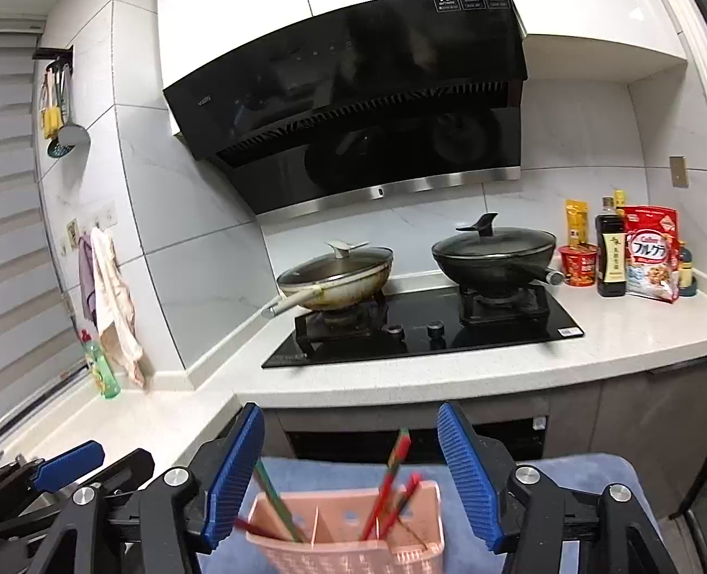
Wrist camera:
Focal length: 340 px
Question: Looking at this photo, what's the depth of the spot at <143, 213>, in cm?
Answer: 69.4 cm

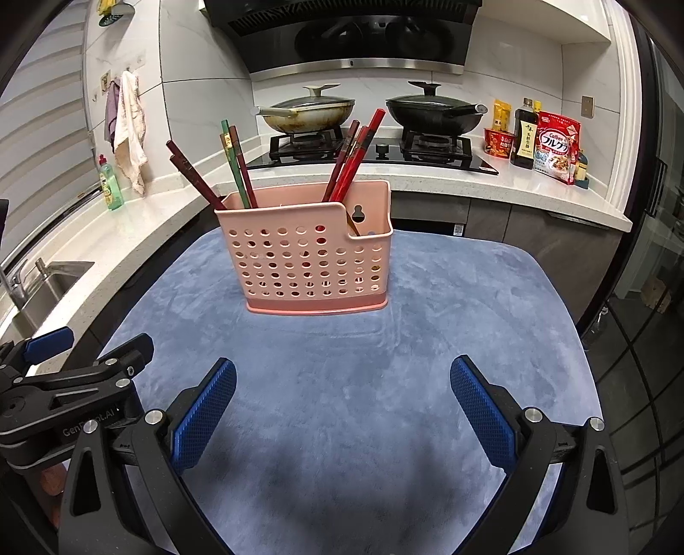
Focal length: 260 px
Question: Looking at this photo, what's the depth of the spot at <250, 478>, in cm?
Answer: 17.7 cm

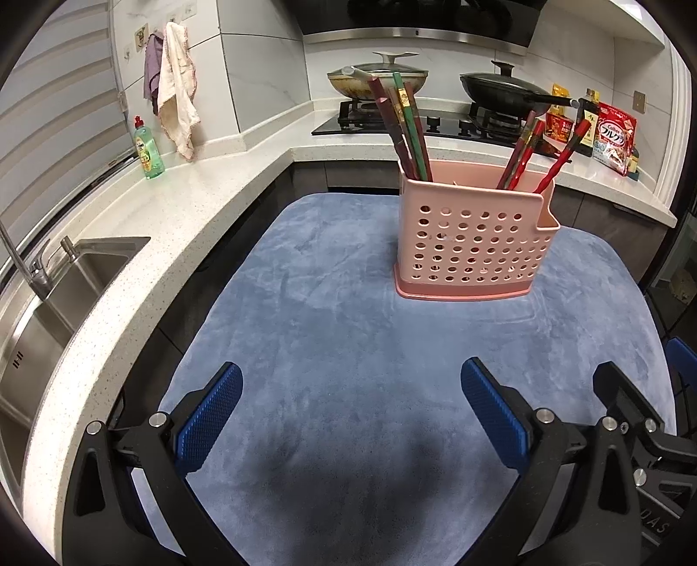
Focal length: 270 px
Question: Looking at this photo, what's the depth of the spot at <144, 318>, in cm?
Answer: 25.9 cm

